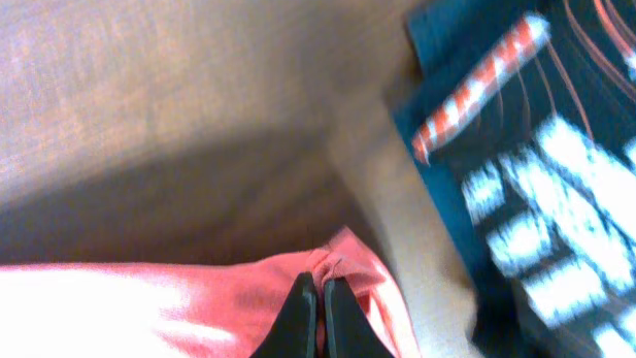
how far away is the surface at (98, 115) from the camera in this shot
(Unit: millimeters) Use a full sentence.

The z-distance from the camera to the surface at (98, 115) is 219 millimeters.

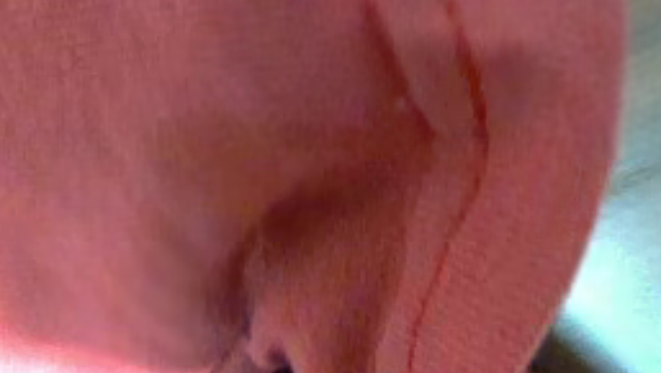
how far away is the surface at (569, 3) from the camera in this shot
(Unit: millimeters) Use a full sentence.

The z-distance from the camera to the surface at (569, 3) is 92 millimeters.

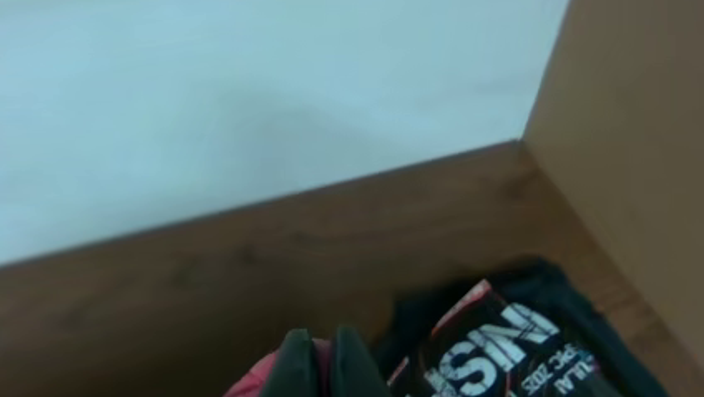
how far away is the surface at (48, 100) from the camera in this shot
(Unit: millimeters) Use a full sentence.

The z-distance from the camera to the surface at (48, 100) is 533 millimeters.

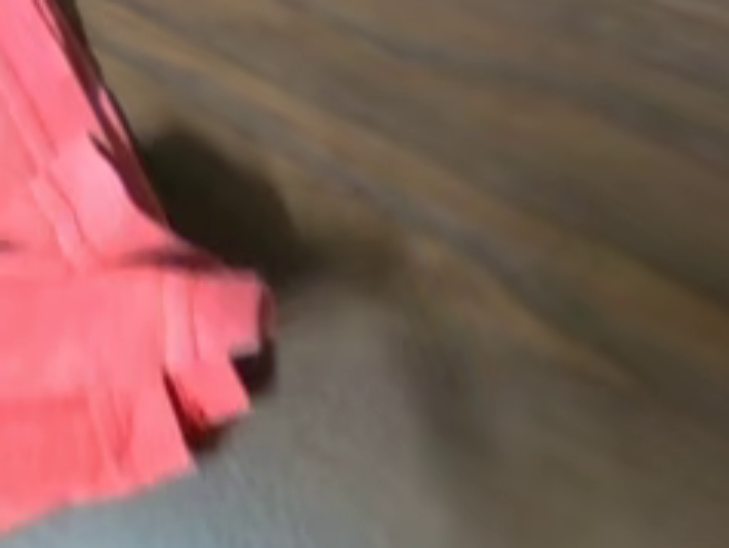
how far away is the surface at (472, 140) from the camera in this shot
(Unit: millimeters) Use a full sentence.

The z-distance from the camera to the surface at (472, 140) is 233 millimeters.

